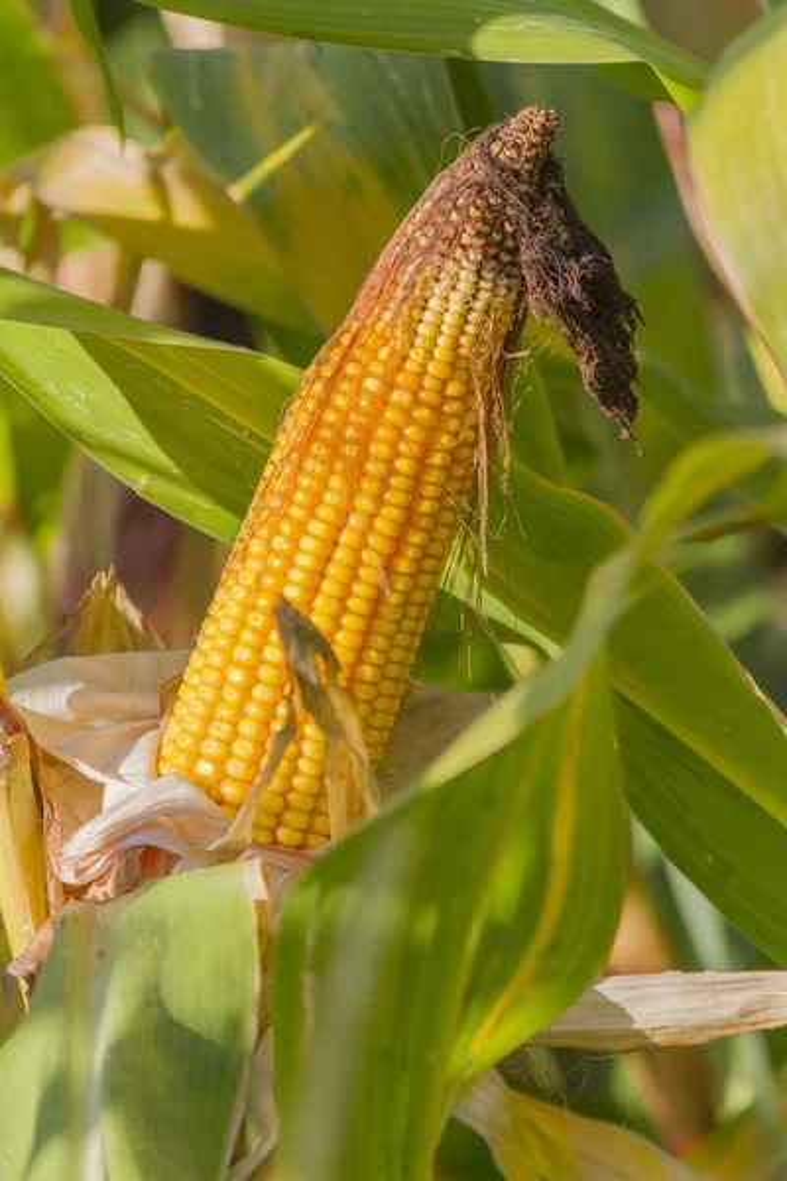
Prompt: If I drew a straight line from the dried brown leaf at [97, 626] to the corn cob at [366, 487], how long would it be?
[1] 0.07 meters [2] 0.04 meters [3] 0.21 meters [4] 0.12 meters
Response: [4] 0.12 meters

Prompt: I'd like the distance from the camera to the point at [601, 841].
[1] 0.20 meters [2] 0.43 meters
Response: [2] 0.43 meters

Prompt: For this image, determine the depth of the corn cob.
[1] 0.49 meters [2] 0.29 meters
Response: [1] 0.49 meters

Prompt: Length of the straight line joining the withered husk tip at [565, 260] and the sunlit leaf at [447, 935]?
[1] 0.55 meters [2] 1.01 meters [3] 0.16 meters [4] 0.30 meters
Response: [3] 0.16 meters

Prompt: Tell me how far into the scene the withered husk tip sits, measured from the camera.
[1] 1.87 meters [2] 0.47 meters [3] 0.94 meters
Response: [2] 0.47 meters

